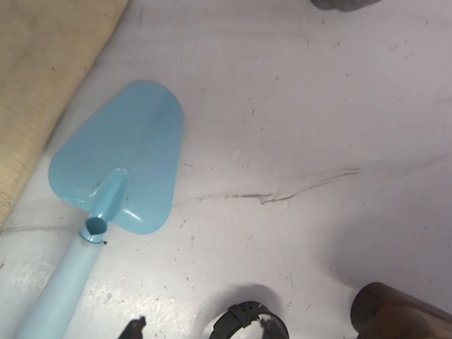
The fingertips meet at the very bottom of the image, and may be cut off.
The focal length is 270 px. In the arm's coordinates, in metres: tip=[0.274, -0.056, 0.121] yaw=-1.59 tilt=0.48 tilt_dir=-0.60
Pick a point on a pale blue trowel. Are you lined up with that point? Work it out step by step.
Pale blue trowel: pixel (113, 168)
Where the gripper would land: (166, 245)
Error right in the picture ≈ -0.033 m
Error up in the picture ≈ 0.052 m
Picture right, in the arm's axes = (cos(yaw), sin(yaw)) = (cos(-1.59), sin(-1.59)) = (-0.019, -1.000)
Picture up, in the arm's axes = (-sin(yaw), cos(yaw)) = (1.000, -0.019)
Move = error right × picture right + error up × picture up = -0.033 × (-0.019, -1.000) + 0.052 × (1.000, -0.019) = (0.053, 0.032) m
Target = tip + move = (0.274, -0.056) + (0.053, 0.032) = (0.327, -0.024) m
Length of the move = √(0.053² + 0.032²) = 0.062 m
Lined up (within 0.02 m)? 0.062 ≥ 0.02, so no
